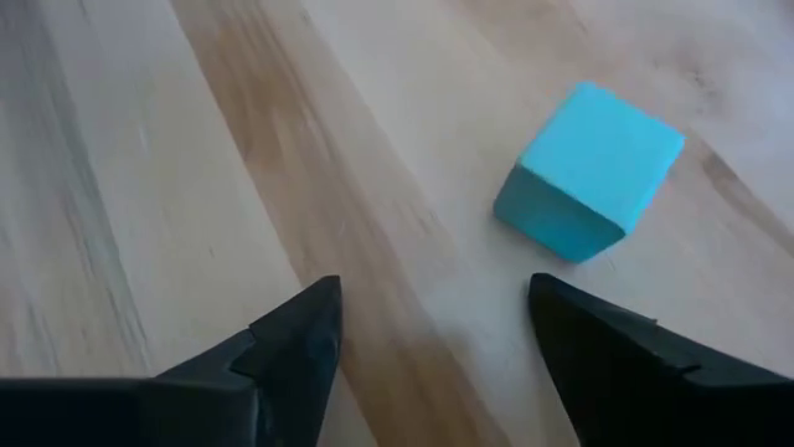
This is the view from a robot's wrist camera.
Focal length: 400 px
**Find the true width of the teal-blue cube. (Unit: cm)**
2.8

**Next: overall length of the teal-blue cube. (Unit: cm)**
3.9

